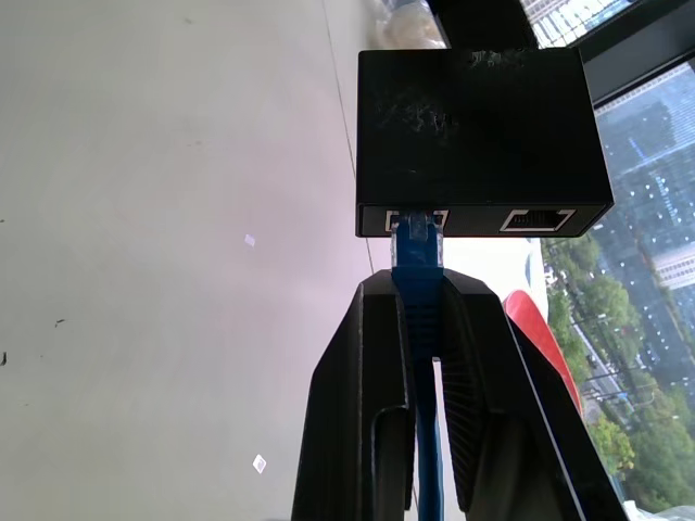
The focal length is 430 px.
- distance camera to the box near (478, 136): 3.9 in.
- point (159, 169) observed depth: 7.2 in.
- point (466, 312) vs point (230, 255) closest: Point (466, 312).
